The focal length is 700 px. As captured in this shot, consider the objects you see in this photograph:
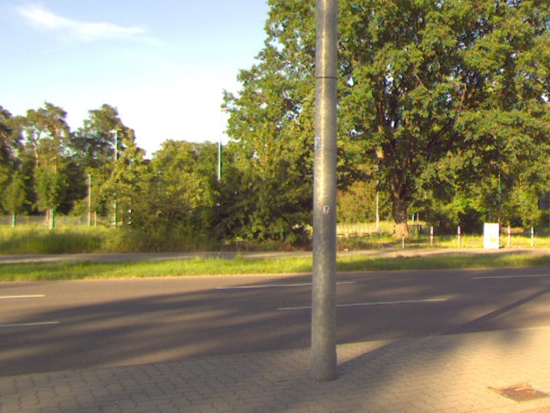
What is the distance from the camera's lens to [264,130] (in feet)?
91.5

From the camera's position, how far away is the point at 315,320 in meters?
8.79

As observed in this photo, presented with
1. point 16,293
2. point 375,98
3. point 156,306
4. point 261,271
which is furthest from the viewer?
point 375,98

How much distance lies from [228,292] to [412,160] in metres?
31.6

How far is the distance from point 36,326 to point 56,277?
6834 millimetres

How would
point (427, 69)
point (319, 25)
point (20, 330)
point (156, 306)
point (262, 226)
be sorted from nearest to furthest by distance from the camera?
point (319, 25) → point (20, 330) → point (156, 306) → point (262, 226) → point (427, 69)

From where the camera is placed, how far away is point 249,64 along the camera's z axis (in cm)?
4569

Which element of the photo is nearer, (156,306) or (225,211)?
(156,306)

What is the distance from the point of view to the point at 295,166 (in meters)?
27.6

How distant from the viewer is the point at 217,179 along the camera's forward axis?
28.3 meters

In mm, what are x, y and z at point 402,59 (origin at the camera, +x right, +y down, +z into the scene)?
(7033, -7806, 37996)

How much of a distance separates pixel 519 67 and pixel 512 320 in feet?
107

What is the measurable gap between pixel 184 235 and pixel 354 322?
17994 millimetres

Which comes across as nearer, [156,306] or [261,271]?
[156,306]

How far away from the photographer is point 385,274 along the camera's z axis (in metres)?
15.0

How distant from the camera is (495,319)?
868 centimetres

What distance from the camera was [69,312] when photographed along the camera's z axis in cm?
983

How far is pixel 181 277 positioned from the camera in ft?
50.1

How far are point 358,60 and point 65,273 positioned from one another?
3180 cm

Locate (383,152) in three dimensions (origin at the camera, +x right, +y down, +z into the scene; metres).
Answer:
(6.40, -3.11, 40.95)

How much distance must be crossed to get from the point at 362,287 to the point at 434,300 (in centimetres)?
220

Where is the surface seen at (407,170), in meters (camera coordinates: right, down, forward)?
(8.11, -2.10, 42.05)

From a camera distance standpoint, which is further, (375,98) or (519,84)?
(375,98)
